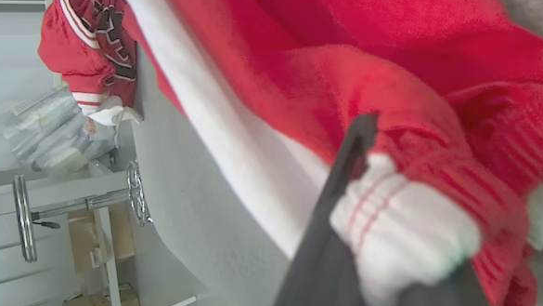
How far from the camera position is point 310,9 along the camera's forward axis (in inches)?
7.08

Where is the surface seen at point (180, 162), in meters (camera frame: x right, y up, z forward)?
(-0.083, -0.007, 0.469)

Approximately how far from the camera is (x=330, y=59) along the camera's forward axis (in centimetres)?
14.3

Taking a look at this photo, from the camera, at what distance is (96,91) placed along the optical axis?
0.512 meters

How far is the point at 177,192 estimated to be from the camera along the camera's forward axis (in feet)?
1.664

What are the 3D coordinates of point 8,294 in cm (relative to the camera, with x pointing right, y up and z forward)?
(-145.3, -78.6, 305.4)

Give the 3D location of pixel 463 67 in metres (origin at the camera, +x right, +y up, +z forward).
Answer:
(0.054, 0.024, 0.121)

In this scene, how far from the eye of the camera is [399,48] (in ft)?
0.463

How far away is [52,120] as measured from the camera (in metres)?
2.908

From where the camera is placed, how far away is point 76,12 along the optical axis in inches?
20.07

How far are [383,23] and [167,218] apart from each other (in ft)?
1.508

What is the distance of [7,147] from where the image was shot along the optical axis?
3.063 m

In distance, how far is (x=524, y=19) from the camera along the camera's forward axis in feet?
0.355
